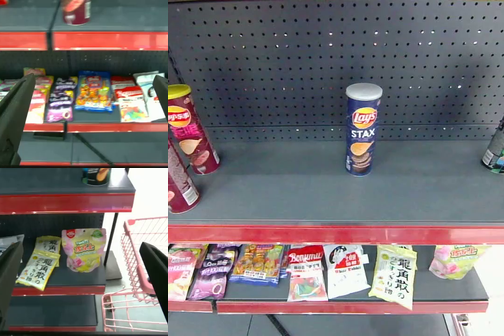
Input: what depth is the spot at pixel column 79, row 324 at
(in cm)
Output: 91.6 centimetres
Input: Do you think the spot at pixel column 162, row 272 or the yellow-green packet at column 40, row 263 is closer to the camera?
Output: the spot at pixel column 162, row 272
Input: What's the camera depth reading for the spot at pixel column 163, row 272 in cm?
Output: 9.4 centimetres
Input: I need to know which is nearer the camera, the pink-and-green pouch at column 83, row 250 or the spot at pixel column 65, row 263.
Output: the pink-and-green pouch at column 83, row 250
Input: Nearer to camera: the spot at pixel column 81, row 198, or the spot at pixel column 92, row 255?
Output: the spot at pixel column 81, row 198
